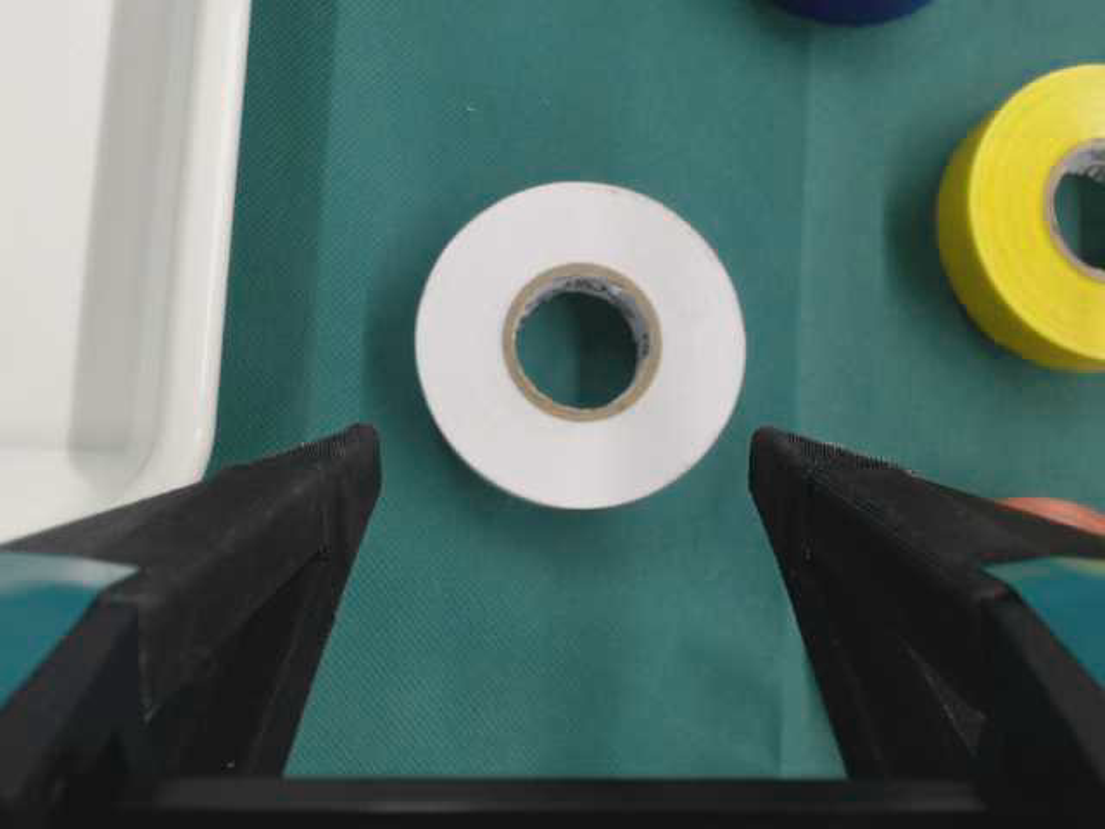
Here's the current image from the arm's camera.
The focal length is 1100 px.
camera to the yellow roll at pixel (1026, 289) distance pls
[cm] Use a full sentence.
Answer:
The camera sees the yellow roll at pixel (1026, 289) at a depth of 26 cm.
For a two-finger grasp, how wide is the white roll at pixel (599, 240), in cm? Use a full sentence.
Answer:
The span of the white roll at pixel (599, 240) from edge to edge is 8 cm.
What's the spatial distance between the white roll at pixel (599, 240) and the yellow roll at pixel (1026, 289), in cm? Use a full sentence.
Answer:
The distance of the white roll at pixel (599, 240) from the yellow roll at pixel (1026, 289) is about 10 cm.
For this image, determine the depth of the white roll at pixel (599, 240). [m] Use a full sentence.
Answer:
The z-distance from the camera to the white roll at pixel (599, 240) is 0.26 m.
